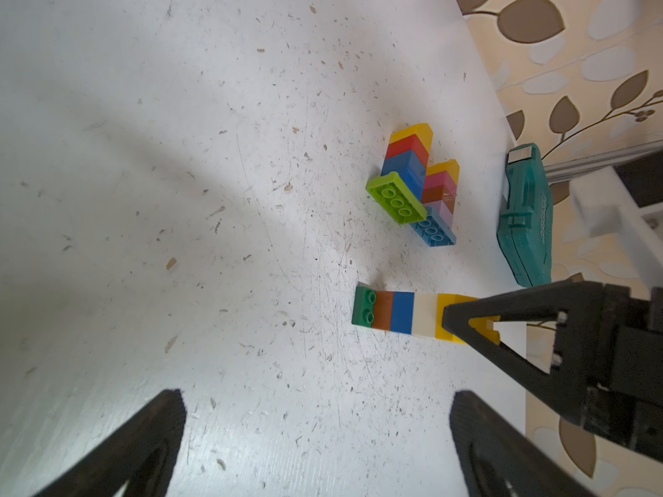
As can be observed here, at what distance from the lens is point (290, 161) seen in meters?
0.205

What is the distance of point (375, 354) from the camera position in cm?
26.2

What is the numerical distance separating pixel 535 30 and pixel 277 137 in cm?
60.6

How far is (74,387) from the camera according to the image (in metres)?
0.113

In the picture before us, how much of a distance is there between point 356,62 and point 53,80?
23.7 cm

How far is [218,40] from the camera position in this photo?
0.170 metres

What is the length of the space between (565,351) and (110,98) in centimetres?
26.4

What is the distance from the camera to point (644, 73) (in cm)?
56.6

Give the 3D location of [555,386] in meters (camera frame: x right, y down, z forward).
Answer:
(0.121, 0.070, 0.156)

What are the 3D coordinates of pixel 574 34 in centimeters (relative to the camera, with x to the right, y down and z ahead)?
(43.9, -36.5, 52.5)

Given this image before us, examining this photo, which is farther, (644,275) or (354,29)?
(354,29)

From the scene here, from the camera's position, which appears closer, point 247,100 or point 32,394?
point 32,394

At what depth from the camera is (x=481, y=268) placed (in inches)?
18.85

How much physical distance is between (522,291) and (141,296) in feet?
0.720

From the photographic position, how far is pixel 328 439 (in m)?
0.214

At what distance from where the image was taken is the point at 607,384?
142 millimetres

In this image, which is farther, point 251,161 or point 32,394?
point 251,161
